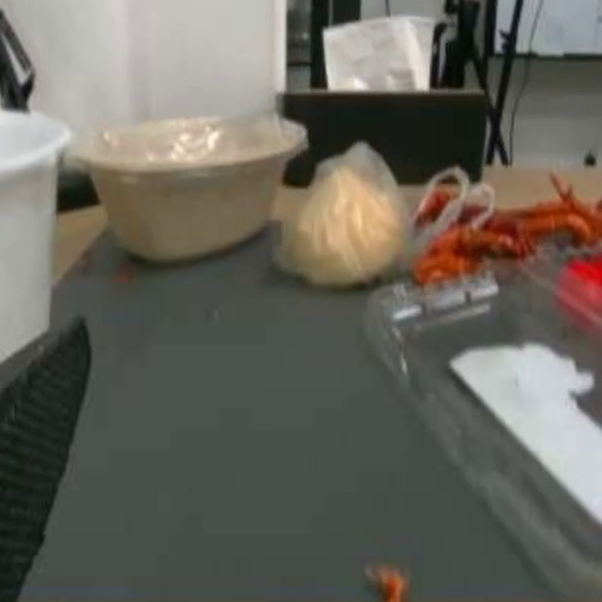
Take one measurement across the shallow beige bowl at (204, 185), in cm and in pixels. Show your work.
True size: about 13.2 cm
Edge pixels: (101, 199), (281, 176)
Apparent size = sqrt((281 - 101)^2 + (199 - 176)^2) = 181 px
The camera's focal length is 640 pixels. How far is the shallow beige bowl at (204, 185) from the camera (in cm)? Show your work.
Depth = focal length * true size / apparent size = 640 * 13.2 / 181 = 46.7 cm
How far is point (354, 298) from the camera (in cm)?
40.6
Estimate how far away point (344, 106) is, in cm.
67.0
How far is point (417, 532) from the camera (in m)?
0.225
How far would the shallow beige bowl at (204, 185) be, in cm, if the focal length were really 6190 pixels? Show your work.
Depth = focal length * true size / apparent size = 6190 * 13.2 / 181 = 451.4 cm
